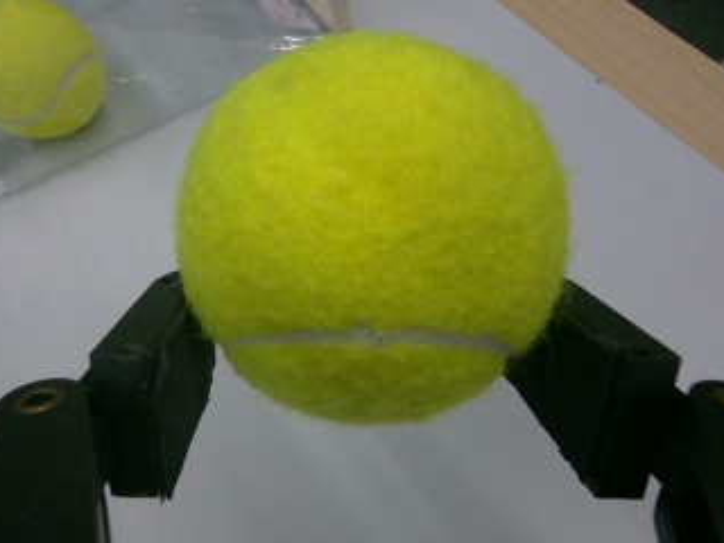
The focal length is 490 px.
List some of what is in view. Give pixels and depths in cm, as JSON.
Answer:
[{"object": "held ball", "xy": [372, 227], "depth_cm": 6.0}]

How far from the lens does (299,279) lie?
0.061 m

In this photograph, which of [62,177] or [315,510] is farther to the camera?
[62,177]

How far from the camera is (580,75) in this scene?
0.976ft

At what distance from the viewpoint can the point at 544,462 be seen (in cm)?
20.6

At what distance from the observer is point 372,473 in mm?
198

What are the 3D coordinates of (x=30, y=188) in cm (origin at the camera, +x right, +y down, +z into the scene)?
(-17.1, -4.3, 23.8)

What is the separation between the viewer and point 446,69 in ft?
0.216

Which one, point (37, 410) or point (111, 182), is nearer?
point (37, 410)

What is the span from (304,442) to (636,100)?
28.8cm

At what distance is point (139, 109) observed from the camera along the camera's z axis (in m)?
0.264

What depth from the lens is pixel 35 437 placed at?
0.056m

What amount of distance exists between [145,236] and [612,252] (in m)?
0.228

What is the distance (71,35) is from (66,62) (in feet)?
0.042

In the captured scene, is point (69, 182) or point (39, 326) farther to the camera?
point (69, 182)

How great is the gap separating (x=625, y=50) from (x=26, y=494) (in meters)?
0.395

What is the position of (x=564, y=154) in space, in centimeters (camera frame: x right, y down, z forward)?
(10.7, -6.2, 27.2)

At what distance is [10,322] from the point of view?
20.9 centimetres
